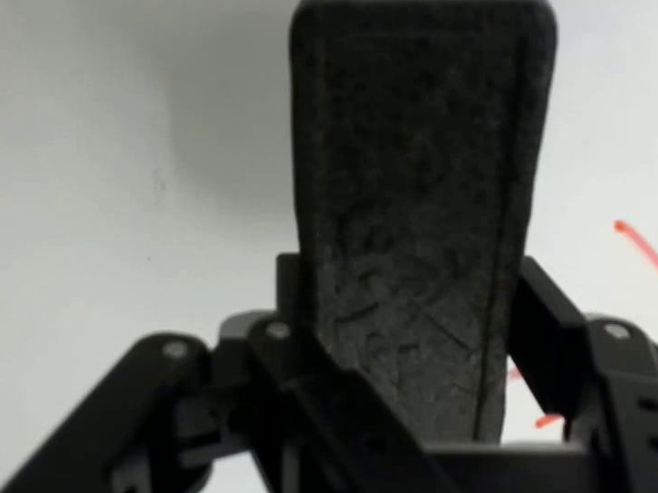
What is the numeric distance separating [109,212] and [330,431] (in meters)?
0.214

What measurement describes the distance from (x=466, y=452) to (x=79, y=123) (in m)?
0.210

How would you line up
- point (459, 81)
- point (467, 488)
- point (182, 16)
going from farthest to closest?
point (182, 16)
point (459, 81)
point (467, 488)

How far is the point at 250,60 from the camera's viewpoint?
0.759 ft

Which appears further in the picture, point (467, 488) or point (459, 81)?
point (459, 81)

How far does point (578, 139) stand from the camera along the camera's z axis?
0.239 meters

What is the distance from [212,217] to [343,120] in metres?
0.159

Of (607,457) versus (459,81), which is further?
(459,81)

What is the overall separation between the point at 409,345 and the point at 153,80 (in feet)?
0.481

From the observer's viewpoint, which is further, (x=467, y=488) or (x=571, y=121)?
(x=571, y=121)

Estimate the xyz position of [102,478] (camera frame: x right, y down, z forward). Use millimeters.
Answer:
(-30, 30, 87)

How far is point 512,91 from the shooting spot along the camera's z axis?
0.121 meters

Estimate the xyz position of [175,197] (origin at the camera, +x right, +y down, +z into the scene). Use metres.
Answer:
(-0.063, -0.020, 0.271)

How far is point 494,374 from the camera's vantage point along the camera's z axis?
0.507 feet

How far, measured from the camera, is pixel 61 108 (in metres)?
0.252

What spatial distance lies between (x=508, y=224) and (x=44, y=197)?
0.698 ft

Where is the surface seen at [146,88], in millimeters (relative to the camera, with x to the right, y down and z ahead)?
(-68, -59, 242)

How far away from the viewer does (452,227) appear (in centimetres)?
13.6

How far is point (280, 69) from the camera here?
0.232 metres

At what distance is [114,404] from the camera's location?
3.96 inches

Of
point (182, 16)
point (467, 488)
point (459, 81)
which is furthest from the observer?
point (182, 16)

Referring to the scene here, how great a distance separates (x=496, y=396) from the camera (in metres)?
0.159

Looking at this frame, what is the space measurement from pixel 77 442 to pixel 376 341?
2.95 inches
